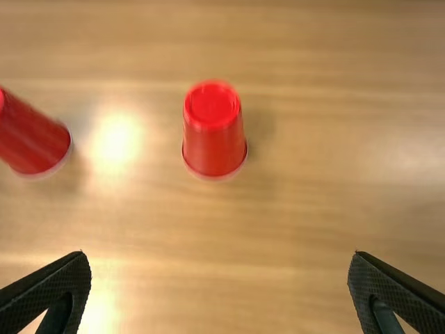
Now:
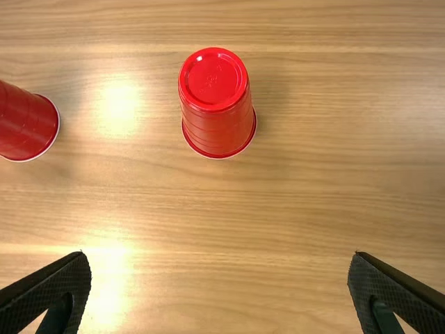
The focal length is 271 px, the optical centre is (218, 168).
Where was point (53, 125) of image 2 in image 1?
[65, 146]
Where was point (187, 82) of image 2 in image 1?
[191, 105]
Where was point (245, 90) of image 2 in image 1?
[237, 113]
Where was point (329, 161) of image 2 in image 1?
[313, 184]
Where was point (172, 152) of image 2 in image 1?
[172, 172]
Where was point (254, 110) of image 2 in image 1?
[245, 139]
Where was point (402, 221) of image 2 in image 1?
[381, 238]
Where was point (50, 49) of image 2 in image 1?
[70, 84]
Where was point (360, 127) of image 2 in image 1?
[338, 155]
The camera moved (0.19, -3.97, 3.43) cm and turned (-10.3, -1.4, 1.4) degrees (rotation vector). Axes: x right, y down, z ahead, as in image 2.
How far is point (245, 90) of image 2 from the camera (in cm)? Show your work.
Same point in image 1: (237, 113)
Lens distortion: small
Corrected for the turn = (237, 113) rotated by (10.3, 1.4, -1.4) degrees = (243, 59)
Disparity in y = 59 − 90 = -31 px
Pixels from centre = 59 − 168 = -109 px
Depth = (focal length × move down − pixels from centre × move ahead) ÷ disparity = (271 × (-3.97) − (-109) × 3.43) ÷ (-31) = (-1075.87 − (-373.87)) ÷ (-31) = -702 ÷ (-31) = 22.6 cm
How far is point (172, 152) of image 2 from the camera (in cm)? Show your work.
Same point in image 1: (172, 172)
Lens distortion: small
Corrected for the turn = (172, 172) rotated by (10.3, 1.4, -1.4) degrees = (178, 124)
Disparity in y = 124 − 152 = -28 px
Pixels from centre = 124 − 168 = -44 px
Depth = (focal length × move down − pixels from centre × move ahead) ÷ disparity = (271 × (-3.97) − (-44) × 3.43) ÷ (-28) = (-1075.87 − (-150.92)) ÷ (-28) = -924.95 ÷ (-28) = 33.0 cm
